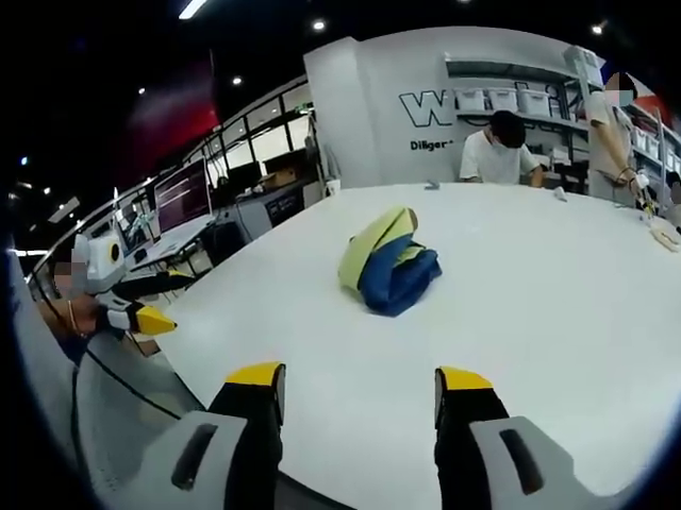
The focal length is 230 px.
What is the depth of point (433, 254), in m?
0.358
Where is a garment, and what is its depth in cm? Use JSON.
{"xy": [388, 260], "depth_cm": 33.3}
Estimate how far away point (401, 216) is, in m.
0.358
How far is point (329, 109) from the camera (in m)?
2.289
